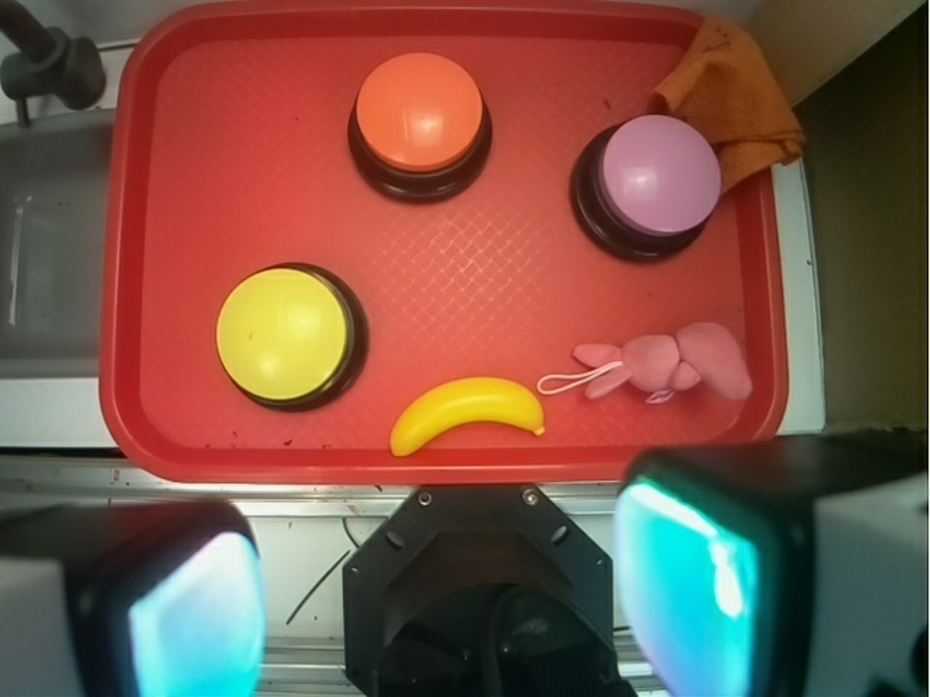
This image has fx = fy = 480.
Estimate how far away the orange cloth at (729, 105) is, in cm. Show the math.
Actual span ≈ 8.3 cm
Edges: (684, 54), (780, 162)
Apparent span = √((780 - 684)² + (162 - 54)²) = 144 px
Depth = focal length · actual span / apparent span = 480 · 8.3 / 144 = 27.7 cm
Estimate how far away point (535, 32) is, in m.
0.302
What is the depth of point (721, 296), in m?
0.296
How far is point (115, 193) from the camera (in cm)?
28.3
